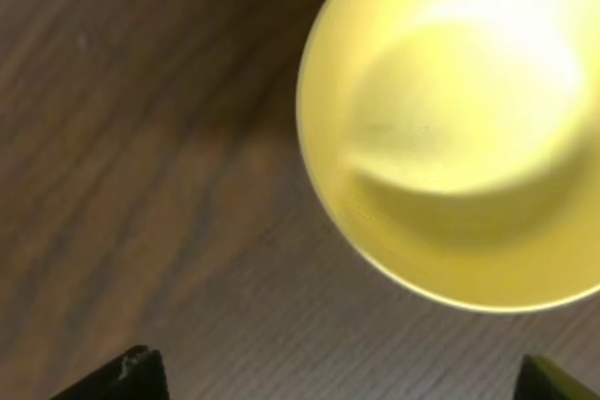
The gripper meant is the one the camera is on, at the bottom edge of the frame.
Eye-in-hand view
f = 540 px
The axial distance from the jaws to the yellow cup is 125 mm.
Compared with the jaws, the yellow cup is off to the right.
